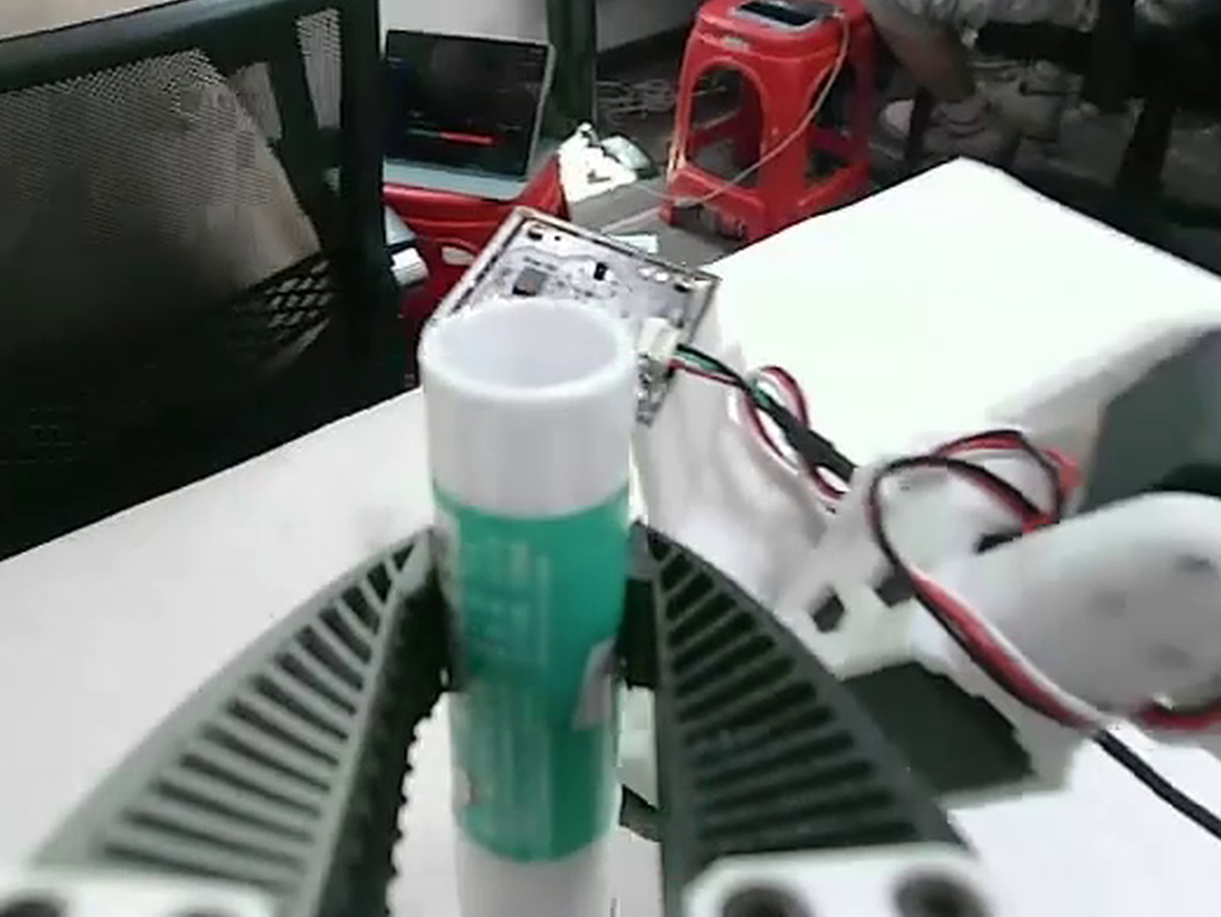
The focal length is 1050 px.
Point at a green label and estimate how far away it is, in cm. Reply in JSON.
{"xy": [532, 588], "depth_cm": 11.5}
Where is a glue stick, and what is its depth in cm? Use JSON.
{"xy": [527, 649], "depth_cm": 11.9}
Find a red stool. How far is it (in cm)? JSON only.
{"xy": [798, 167], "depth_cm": 200.2}
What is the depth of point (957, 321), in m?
0.704
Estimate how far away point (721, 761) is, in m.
0.094
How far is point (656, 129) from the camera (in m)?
2.466
